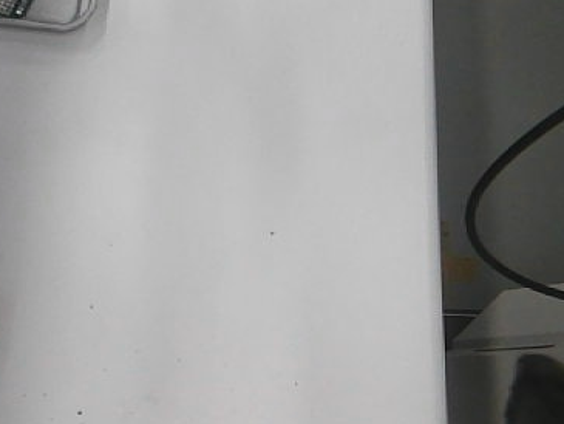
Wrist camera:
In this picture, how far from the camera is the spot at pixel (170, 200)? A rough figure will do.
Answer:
36 cm
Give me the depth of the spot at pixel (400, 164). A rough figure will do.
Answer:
39 cm
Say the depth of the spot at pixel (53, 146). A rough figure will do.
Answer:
37 cm
